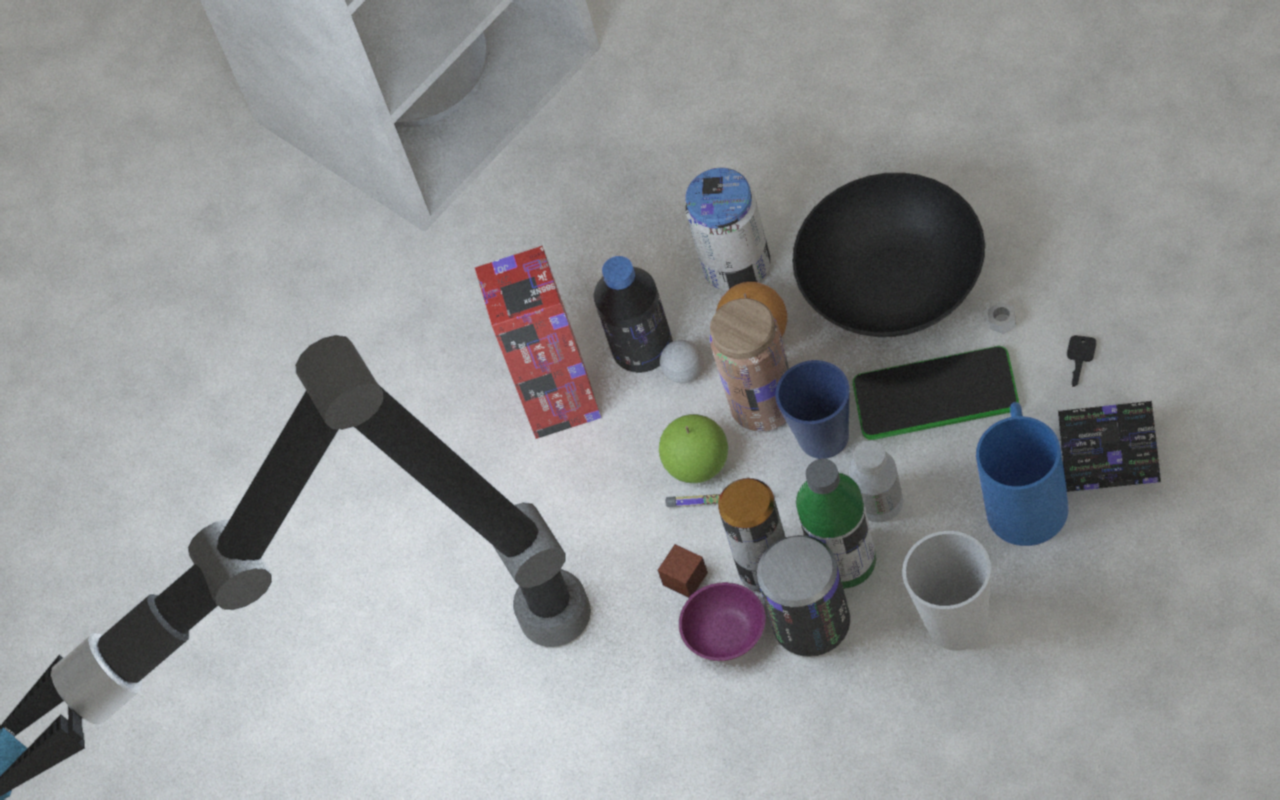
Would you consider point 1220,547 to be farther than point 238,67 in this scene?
No

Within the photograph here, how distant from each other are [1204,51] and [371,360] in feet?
2.947

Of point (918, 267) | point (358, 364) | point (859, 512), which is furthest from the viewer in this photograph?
point (918, 267)

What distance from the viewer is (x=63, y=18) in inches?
153.24

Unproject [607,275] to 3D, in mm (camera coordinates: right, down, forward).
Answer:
(-31, -119, 3425)

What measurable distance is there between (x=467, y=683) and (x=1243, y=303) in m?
0.834

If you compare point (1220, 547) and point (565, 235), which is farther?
point (565, 235)

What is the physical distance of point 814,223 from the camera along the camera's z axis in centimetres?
353.2

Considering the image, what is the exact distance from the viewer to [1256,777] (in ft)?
10.496

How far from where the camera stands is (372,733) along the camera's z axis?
132.87 inches

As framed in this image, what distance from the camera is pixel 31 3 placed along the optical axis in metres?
3.911

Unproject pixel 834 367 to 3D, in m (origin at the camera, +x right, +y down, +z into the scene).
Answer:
(0.185, -0.031, 3.395)

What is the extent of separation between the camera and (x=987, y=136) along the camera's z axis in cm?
360.5

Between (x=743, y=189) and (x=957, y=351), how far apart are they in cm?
26.2

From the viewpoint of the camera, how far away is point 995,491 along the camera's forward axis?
3285 mm

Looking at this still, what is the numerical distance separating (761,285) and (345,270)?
452 millimetres

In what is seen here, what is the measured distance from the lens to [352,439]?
3.548 metres
